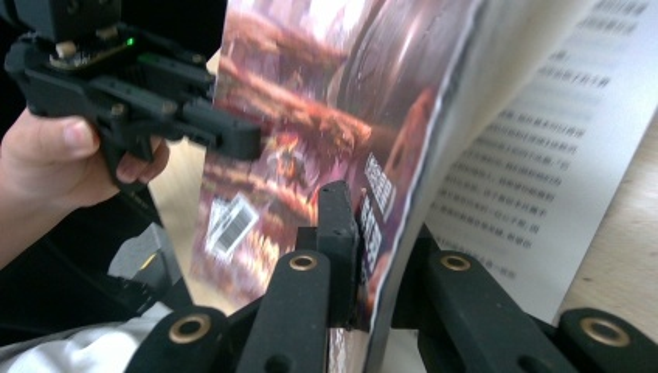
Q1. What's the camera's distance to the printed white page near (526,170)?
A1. about 6.2 inches

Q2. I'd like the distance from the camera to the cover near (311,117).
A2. about 6.1 inches

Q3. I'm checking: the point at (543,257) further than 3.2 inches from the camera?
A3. yes

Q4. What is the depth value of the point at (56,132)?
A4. about 6.9 inches

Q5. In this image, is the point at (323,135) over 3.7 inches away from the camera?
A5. yes

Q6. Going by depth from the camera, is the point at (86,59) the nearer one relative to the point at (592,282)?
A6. no

